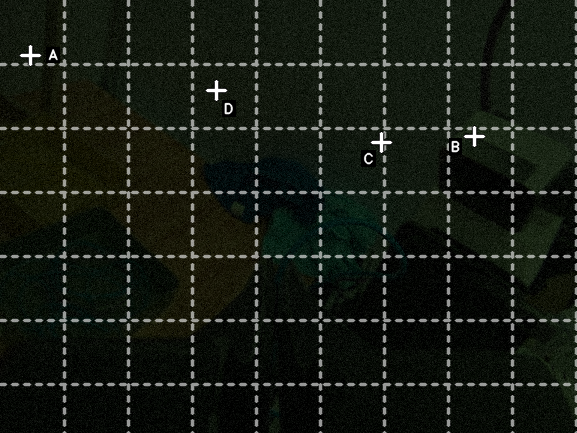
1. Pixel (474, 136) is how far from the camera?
16 cm
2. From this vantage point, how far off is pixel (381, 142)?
77 cm
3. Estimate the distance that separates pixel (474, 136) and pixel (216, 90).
78 cm
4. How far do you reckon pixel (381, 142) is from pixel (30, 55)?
71 cm
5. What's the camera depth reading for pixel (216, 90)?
86 cm
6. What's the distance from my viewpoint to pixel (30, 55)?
75 cm
